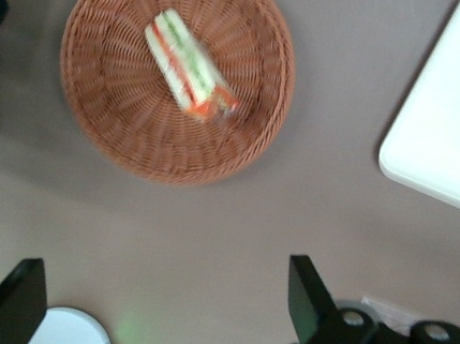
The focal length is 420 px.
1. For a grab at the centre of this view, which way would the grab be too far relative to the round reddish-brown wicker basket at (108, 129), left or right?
Right.
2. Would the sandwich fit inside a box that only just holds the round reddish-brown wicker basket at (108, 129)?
Yes.
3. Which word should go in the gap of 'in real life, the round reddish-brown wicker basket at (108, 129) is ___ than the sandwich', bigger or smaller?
Bigger.
